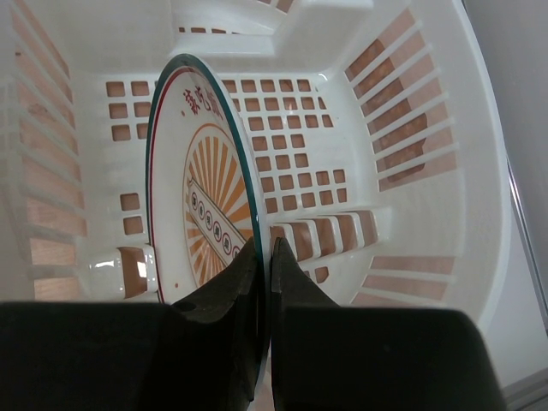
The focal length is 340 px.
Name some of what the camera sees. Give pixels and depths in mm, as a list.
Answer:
- rack (411, 128): 318 mm
- orange-red sunburst plate (201, 205): 206 mm

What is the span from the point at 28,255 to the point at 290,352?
18.9 centimetres

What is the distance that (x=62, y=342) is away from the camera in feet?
0.104

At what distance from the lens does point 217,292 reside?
0.086 metres

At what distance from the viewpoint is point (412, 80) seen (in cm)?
30.6

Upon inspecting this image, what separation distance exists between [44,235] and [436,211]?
0.286 meters

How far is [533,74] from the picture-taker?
49.1 cm

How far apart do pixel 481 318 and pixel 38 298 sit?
260mm

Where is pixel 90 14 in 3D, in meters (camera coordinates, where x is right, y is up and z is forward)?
(-0.143, 0.141, 0.249)

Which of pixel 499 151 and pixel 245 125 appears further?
pixel 245 125

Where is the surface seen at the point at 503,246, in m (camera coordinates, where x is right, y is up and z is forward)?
(0.154, -0.030, 0.231)

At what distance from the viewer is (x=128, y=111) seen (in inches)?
12.43

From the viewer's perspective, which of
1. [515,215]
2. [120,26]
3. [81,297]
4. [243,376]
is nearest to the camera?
[243,376]

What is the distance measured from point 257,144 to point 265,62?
8.7 cm

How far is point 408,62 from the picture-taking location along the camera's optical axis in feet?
0.997

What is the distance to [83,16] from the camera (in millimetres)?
249

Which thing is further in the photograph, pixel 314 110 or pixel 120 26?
pixel 314 110

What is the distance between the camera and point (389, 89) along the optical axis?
332mm
